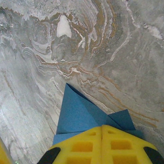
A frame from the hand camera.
**TCP to the paper at pixel 81,114, side/vertical/depth components? Use centimeters.**
left: 1.7cm; up: 0.0cm; forward: 1.9cm

